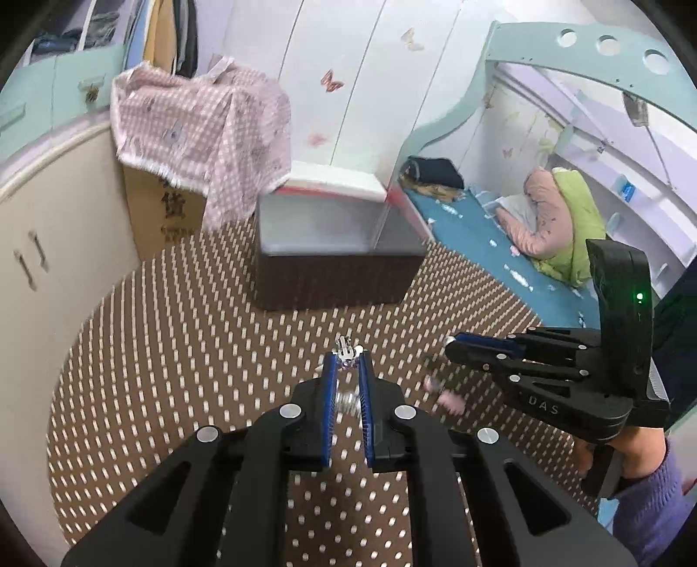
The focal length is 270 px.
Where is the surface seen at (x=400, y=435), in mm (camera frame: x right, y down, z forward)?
(16, 44, 74)

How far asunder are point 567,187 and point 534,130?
0.645 meters

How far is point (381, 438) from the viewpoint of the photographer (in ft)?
0.240

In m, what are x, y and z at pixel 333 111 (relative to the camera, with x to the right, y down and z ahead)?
(-0.086, -0.990, 1.243)

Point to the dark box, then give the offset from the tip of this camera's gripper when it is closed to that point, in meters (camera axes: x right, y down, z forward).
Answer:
(336, 253), offset (-0.010, -0.064, 0.069)

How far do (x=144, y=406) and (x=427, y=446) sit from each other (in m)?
0.184

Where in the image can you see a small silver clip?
[346, 349]

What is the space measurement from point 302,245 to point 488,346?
0.162 metres

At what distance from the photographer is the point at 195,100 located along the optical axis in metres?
0.524

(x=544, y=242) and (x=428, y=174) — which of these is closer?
(x=544, y=242)

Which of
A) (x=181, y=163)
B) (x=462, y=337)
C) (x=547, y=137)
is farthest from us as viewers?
(x=547, y=137)

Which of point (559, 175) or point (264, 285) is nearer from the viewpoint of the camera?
point (264, 285)

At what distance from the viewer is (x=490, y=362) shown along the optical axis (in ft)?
0.556

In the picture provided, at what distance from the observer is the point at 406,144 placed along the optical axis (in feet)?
4.599

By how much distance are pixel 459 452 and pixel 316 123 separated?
1.576 m

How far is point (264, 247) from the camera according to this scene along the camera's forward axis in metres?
0.181

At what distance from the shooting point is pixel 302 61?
1005mm

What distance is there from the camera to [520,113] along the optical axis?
1.232 m

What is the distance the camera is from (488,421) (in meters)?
0.196
